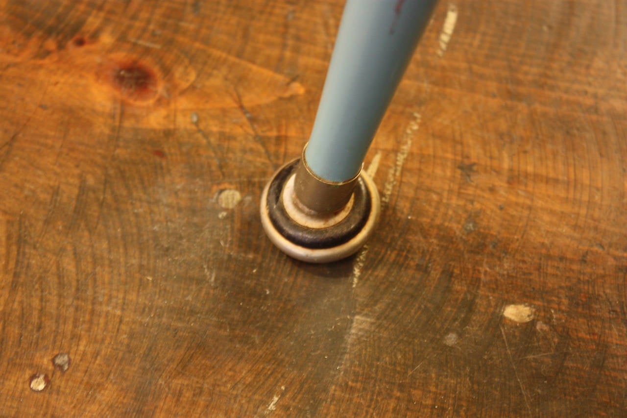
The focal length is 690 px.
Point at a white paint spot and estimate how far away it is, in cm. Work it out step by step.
Position in the image: (400, 159)
Endpoints: (382, 205), (418, 113)
Span in pixels = √((418 - 382)² + (205 - 113)²) = 99 px
Real span ≈ 4.0 cm
Distance from the camera = focal length × real span / span in pixels = 690 × 4.0 / 99 = 27.9 cm
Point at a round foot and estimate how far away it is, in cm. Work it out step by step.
Position in the image: (317, 225)
Endpoints: (261, 212), (374, 225)
Span in pixels = √((374 - 261)² + (225 - 212)²) = 114 px
Real span ≈ 4.3 cm
Distance from the camera = focal length × real span / span in pixels = 690 × 4.3 / 114 = 26.0 cm
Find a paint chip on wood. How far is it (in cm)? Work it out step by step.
Position in the image: (447, 29)
Endpoints: (440, 56), (454, 4)
Span in pixels = √((454 - 440)² + (56 - 4)²) = 54 px
Real span ≈ 2.5 cm
Distance from the camera = focal length × real span / span in pixels = 690 × 2.5 / 54 = 31.9 cm
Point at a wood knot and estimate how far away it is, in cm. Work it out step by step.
Position in the image: (131, 80)
Endpoints: (102, 65), (158, 93)
Span in pixels = √((158 - 102)² + (93 - 65)²) = 63 px
Real span ≈ 2.6 cm
Distance from the camera = focal length × real span / span in pixels = 690 × 2.6 / 63 = 28.5 cm
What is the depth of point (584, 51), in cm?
31.6
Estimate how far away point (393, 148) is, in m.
0.287
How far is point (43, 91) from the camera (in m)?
0.281
